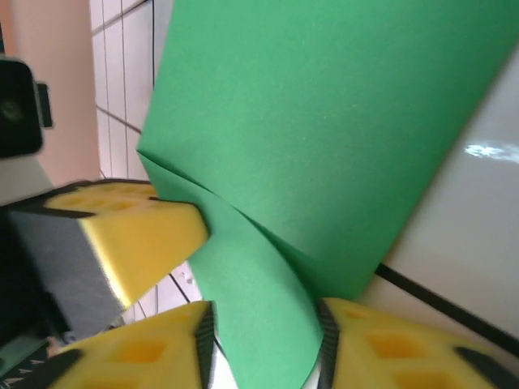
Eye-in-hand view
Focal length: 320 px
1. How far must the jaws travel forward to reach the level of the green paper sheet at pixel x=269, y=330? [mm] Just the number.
19
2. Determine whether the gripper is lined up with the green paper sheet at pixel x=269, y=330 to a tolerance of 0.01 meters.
no
